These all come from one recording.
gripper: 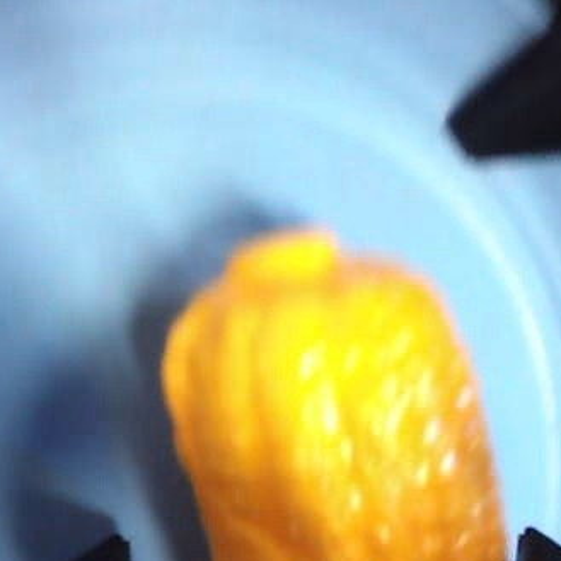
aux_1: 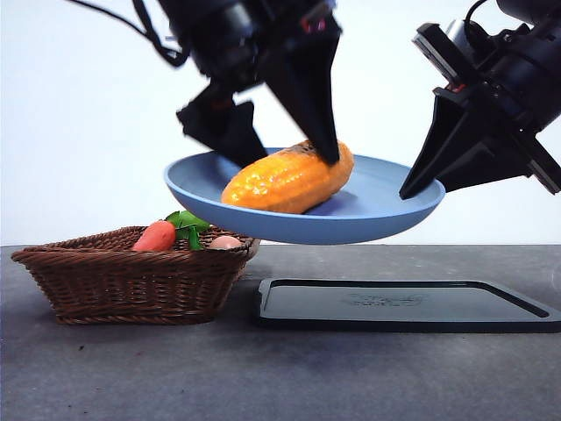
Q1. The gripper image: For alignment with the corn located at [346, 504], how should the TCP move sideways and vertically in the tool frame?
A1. Right 0.1 inches, up 0.6 inches.

